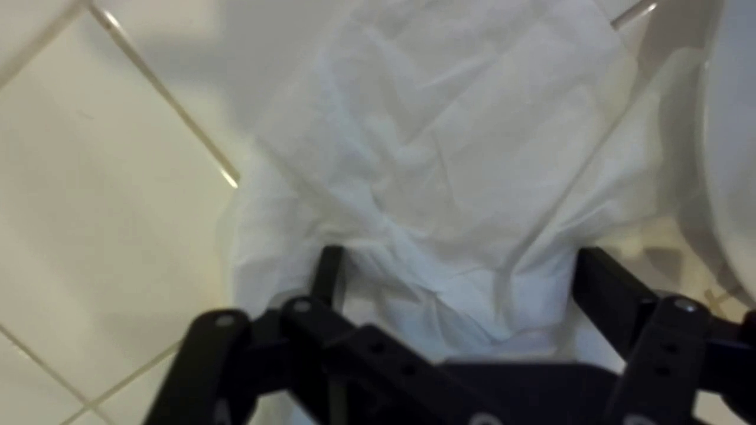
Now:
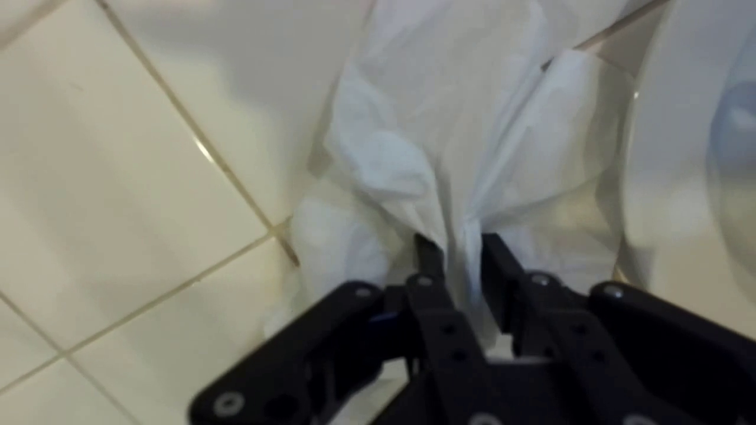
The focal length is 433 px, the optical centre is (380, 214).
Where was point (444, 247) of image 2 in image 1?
moved
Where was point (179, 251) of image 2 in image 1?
[204, 285]
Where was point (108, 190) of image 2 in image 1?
[125, 224]
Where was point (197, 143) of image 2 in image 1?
[217, 166]
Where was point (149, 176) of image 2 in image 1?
[167, 206]
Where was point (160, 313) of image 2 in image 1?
hidden
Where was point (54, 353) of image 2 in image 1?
[80, 405]
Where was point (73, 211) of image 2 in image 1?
[90, 250]
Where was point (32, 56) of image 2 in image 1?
[38, 87]
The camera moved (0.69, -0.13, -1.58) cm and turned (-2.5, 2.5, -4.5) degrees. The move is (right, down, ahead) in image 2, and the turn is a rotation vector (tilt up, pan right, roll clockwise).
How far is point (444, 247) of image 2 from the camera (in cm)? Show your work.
Match in image 1: it moved, so can't triangulate
Estimated depth ≈ 14.8 cm
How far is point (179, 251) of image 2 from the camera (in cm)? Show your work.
Match in image 1: (204, 285)
Lens distortion: small
Corrected for the turn = (204, 285) rotated by (2.5, -2.5, 4.5) degrees = (178, 252)
Parallax in x = 178 - 179 = -1 px, too small to triangulate
Estimated depth ≈ 17.2 cm
